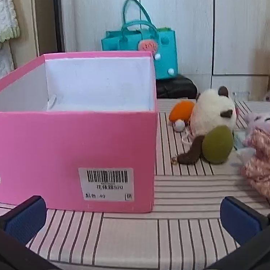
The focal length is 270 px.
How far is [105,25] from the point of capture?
1.16 metres

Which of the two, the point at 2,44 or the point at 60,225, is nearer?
the point at 60,225

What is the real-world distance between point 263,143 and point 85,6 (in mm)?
1091

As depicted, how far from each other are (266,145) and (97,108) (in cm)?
32.9

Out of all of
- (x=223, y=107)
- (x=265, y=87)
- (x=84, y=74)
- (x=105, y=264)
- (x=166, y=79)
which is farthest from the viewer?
(x=265, y=87)

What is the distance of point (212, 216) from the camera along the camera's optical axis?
259 millimetres

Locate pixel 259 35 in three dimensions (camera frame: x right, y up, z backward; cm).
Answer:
(64.2, 50.9, -121.4)

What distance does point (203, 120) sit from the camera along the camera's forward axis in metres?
0.38

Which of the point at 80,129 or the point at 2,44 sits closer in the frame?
the point at 80,129

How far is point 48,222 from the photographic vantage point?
0.25 m

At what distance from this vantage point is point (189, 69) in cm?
128.0

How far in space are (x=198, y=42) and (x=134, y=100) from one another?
34.28 inches

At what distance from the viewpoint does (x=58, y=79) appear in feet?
1.62

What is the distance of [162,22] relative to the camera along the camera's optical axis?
1169 mm

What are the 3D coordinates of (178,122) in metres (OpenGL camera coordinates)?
(0.069, 0.019, -0.426)

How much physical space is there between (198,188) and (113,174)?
0.378ft

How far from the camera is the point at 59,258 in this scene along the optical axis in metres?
0.21
